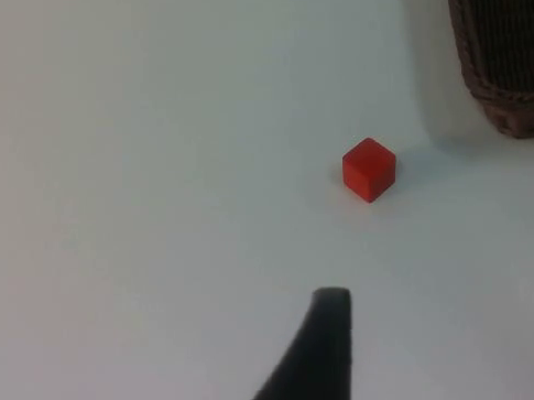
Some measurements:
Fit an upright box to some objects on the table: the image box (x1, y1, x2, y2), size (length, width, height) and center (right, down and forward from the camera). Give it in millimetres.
red cube: [342, 138, 396, 203], [33, 32, 30], [73, -17, 480] mm

